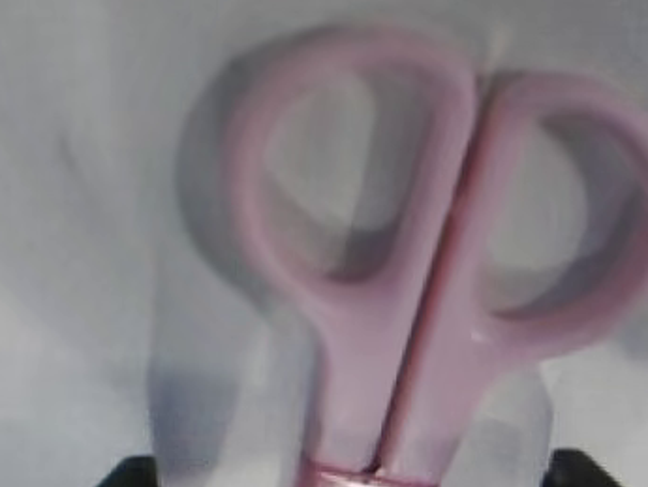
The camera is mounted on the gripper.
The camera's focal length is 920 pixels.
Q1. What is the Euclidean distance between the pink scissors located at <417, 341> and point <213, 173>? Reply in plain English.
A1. It comes to 3.1 cm.

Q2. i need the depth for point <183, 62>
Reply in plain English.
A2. Approximately 10.3 cm.

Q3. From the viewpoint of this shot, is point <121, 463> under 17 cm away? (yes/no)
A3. yes

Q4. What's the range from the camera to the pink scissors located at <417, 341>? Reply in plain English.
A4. That's 10.9 cm.

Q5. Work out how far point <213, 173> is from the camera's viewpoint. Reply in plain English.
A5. Looks like 10.7 cm.

